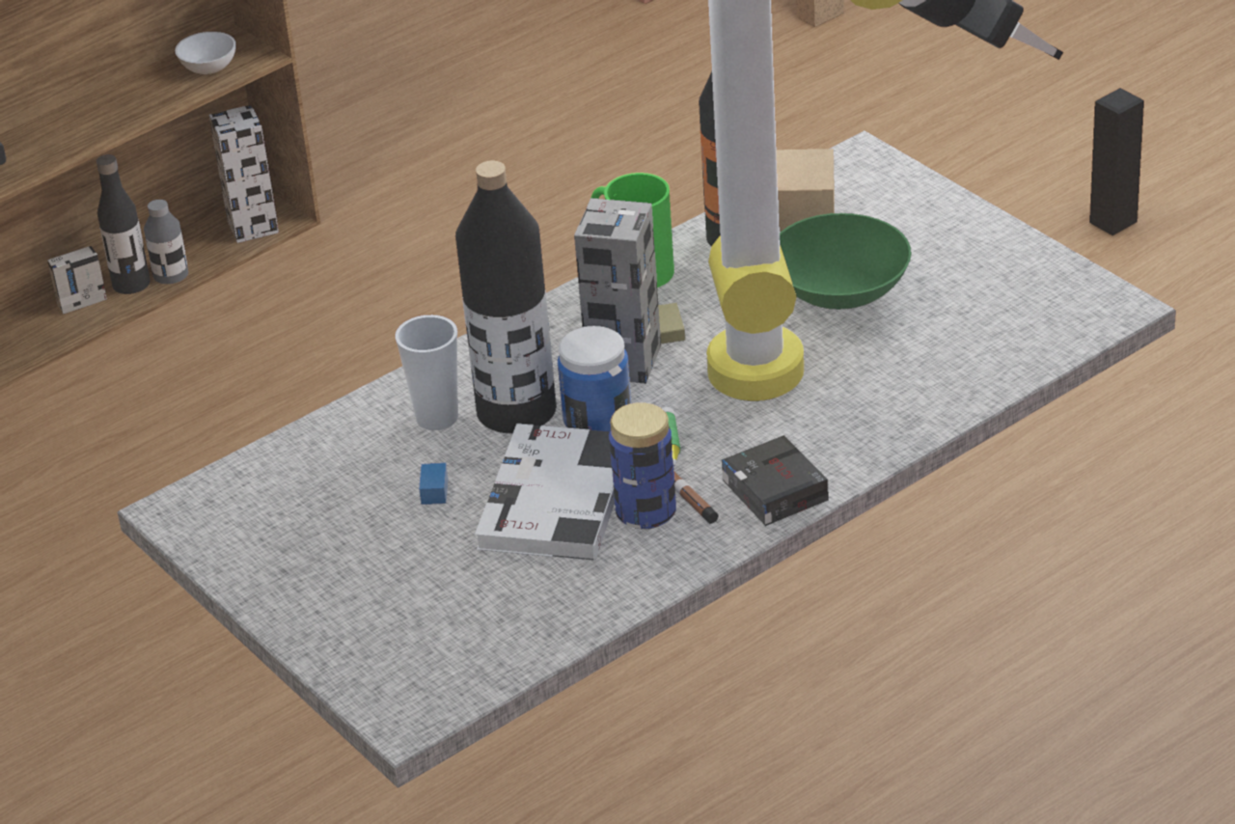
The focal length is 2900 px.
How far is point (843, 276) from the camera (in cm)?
330.0
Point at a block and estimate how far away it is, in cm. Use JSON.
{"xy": [433, 483], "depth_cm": 302.4}
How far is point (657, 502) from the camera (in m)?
2.952
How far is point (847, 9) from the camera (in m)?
5.100
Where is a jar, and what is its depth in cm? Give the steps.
Pixel: (643, 466)
Edge pixels: (637, 403), (648, 527)
Apparent span = √((648 − 637)² + (527 − 403)²) = 124 px
Actual span ≈ 13.1 cm
Depth = focal length × actual span ÷ apparent span = 2900 × 13.1 ÷ 124 = 306.4 cm
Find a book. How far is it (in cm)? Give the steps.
Pixel: (550, 494)
Edge pixels: (493, 486), (614, 497)
Apparent span = √((614 − 493)² + (497 − 486)²) = 121 px
Actual span ≈ 12.8 cm
Depth = focal length × actual span ÷ apparent span = 2900 × 12.8 ÷ 121 = 306.8 cm
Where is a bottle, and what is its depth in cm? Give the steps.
Pixel: (505, 307)
Edge pixels: (463, 301), (545, 293)
Apparent span = √((545 − 463)² + (301 − 293)²) = 82 px
Actual span ≈ 8.6 cm
Depth = focal length × actual span ÷ apparent span = 2900 × 8.6 ÷ 82 = 304.1 cm
